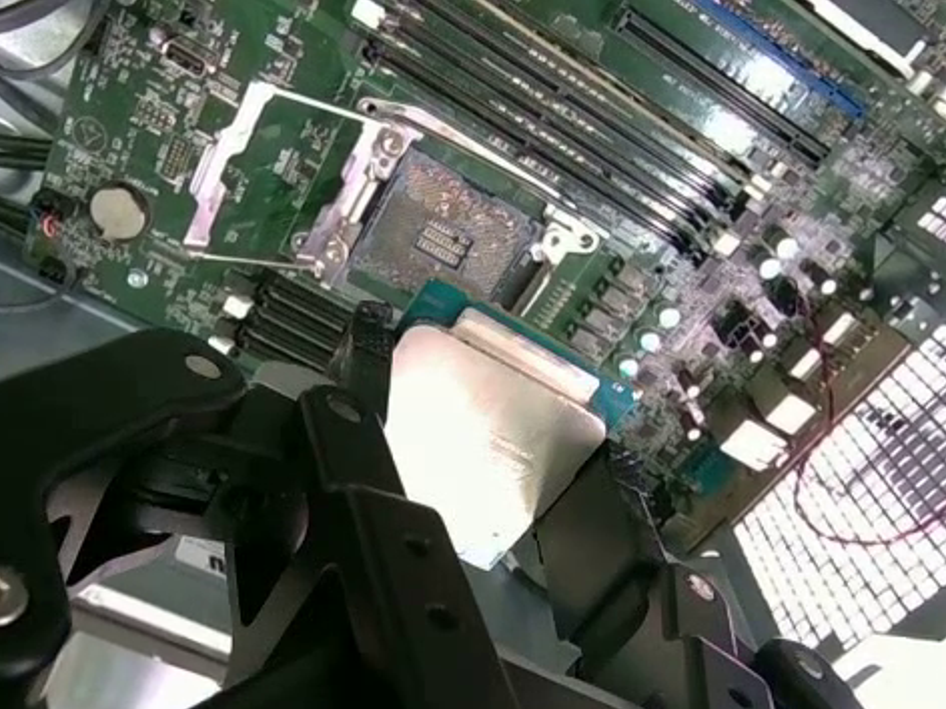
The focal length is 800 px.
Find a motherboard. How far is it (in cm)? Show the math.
Position in the image: (668, 185)
Edges: (41, 270), (874, 270)
Apparent size = 874 - 41 = 833 px
True size ≈ 32.6 cm
Distance = focal length * true size / apparent size = 800 * 32.6 / 833 = 31.3 cm
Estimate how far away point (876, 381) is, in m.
0.299
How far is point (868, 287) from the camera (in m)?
0.306
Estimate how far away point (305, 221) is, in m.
0.304
